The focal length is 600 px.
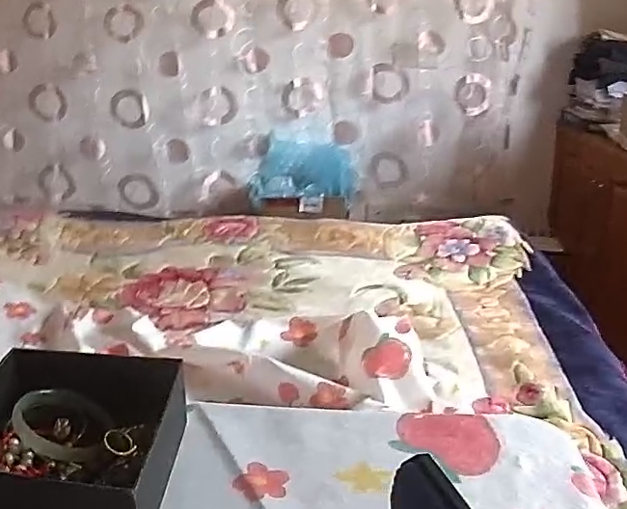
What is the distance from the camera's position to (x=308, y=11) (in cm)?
198.1

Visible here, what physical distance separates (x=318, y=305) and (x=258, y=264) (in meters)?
0.229

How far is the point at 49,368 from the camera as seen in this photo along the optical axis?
1.238 ft

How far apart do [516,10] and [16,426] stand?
213.6 centimetres

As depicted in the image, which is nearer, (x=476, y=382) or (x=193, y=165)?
(x=476, y=382)

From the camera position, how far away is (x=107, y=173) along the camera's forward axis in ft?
7.024

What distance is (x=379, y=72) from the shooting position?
6.778 feet

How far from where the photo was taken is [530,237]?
2234 millimetres

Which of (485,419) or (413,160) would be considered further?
(413,160)

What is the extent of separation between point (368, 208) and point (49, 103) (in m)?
1.252

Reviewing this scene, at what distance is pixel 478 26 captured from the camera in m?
1.972

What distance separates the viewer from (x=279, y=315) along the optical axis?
111.3 cm

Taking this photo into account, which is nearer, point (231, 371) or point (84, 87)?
point (231, 371)

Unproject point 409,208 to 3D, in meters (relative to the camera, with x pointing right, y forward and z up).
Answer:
(0.364, 2.212, 0.171)

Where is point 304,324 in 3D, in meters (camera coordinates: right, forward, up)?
(-0.015, 1.058, -0.123)

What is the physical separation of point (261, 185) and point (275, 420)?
1.766m

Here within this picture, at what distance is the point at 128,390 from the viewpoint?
380 millimetres
